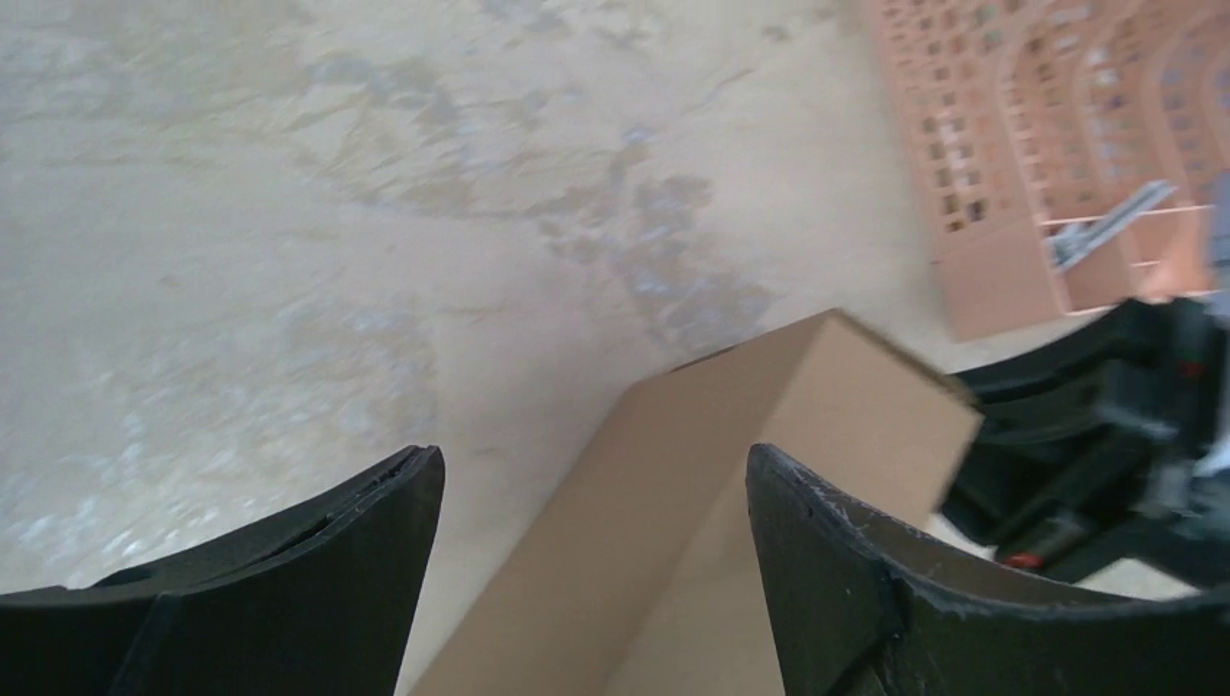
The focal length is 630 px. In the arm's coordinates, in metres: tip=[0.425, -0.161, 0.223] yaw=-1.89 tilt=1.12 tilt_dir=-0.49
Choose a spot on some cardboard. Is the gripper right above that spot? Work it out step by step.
Cardboard: pixel (617, 612)
Spot straight below the gripper: (483, 491)
Offset right in the picture ≈ 0.020 m
Offset up in the picture ≈ -0.040 m
Picture right, in the arm's axes = (cos(yaw), sin(yaw)) = (cos(-1.89), sin(-1.89)) = (-0.314, -0.949)
Picture up, in the arm's axes = (-sin(yaw), cos(yaw)) = (0.949, -0.314)
Move = offset right × picture right + offset up × picture up = 0.020 × (-0.314, -0.949) + (-0.040) × (0.949, -0.314) = (-0.044, -0.006) m
Goal = tip + move = (0.425, -0.161) + (-0.044, -0.006) = (0.381, -0.167) m
Length of the move = √((-0.044)² + (-0.006)²) = 0.044 m
Lined up (within 0.02 m)? 0.044 ≥ 0.02, so no
